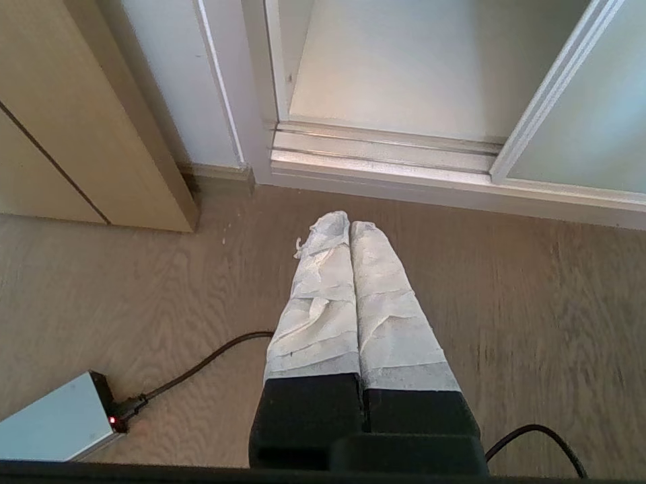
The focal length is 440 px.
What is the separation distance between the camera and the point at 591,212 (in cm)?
78.6

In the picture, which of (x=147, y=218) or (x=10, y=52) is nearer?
(x=10, y=52)

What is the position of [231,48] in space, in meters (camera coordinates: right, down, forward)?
(-0.114, -0.240, 0.539)

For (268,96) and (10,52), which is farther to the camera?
(268,96)

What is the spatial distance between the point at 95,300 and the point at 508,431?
69.3 centimetres

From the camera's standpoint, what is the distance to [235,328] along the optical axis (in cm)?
71.4

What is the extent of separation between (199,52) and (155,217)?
295 mm

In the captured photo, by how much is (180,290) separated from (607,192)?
0.741 meters

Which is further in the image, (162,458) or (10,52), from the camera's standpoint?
(162,458)

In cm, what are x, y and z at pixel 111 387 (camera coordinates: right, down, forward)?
(-33.2, 22.9, 66.8)

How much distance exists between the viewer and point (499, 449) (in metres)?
0.648

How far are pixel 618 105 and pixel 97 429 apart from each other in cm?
83.1

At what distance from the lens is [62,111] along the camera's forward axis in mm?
485

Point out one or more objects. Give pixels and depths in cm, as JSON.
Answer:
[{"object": "wooden floor", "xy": [579, 323], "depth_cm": 73.5}]

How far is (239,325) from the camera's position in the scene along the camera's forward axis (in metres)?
0.717

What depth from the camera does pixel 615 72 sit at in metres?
0.543

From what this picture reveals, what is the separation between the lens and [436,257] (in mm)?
780

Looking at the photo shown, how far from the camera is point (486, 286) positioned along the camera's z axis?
0.759 m
